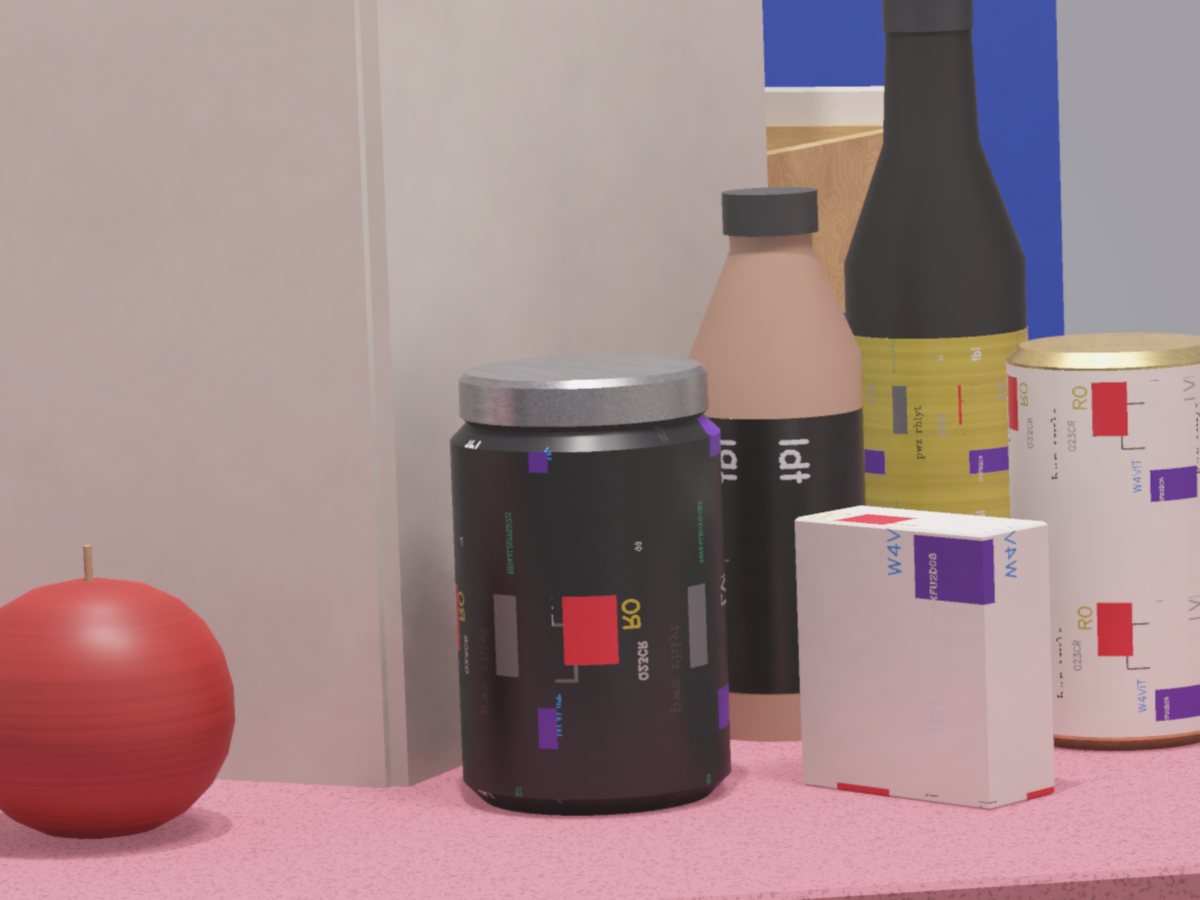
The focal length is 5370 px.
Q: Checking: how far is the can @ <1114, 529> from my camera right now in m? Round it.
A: 1.6
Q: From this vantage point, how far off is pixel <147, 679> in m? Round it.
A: 1.5
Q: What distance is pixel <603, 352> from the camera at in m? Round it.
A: 1.7
